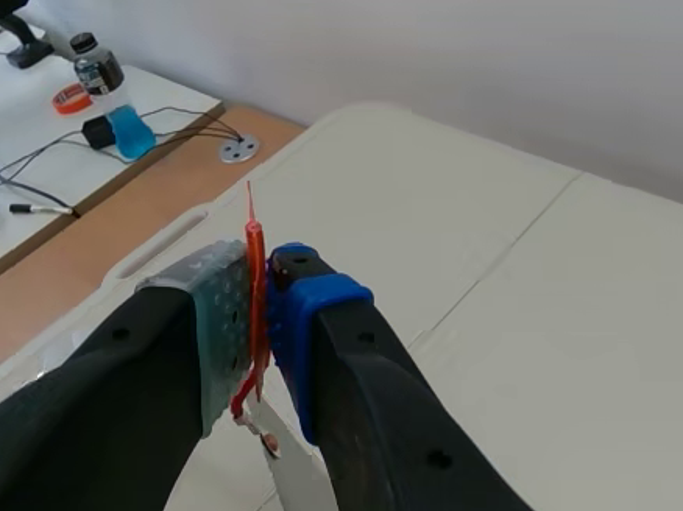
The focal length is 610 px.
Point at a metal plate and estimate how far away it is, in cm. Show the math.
Pixel: (234, 153)
Edge pixels: (220, 156), (259, 142)
Span in pixels = sqrt((259 - 220)^2 + (156 - 142)^2) = 41 px
Physical span: about 7.3 cm
Depth = focal length * physical span / span in pixels = 610 * 7.3 / 41 = 108.6 cm
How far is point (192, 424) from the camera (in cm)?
10.4
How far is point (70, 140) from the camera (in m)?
1.20
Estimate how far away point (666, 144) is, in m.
0.60
